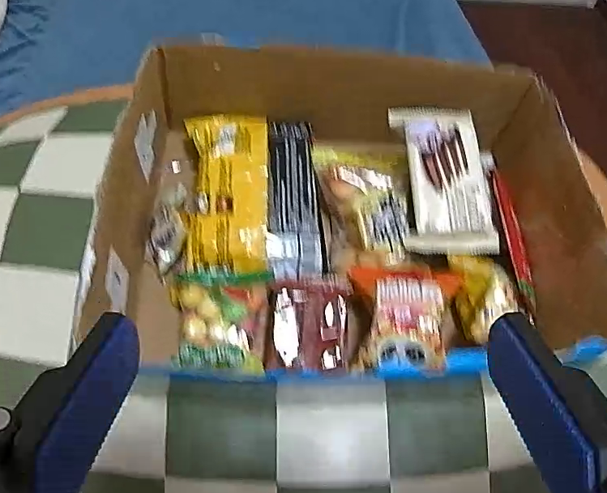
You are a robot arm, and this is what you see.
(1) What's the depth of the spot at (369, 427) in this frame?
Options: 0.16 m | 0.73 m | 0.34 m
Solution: 0.34 m
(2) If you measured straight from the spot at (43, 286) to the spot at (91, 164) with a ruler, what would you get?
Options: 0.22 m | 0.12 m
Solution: 0.12 m
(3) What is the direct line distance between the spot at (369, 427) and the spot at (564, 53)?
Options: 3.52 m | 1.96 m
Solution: 1.96 m
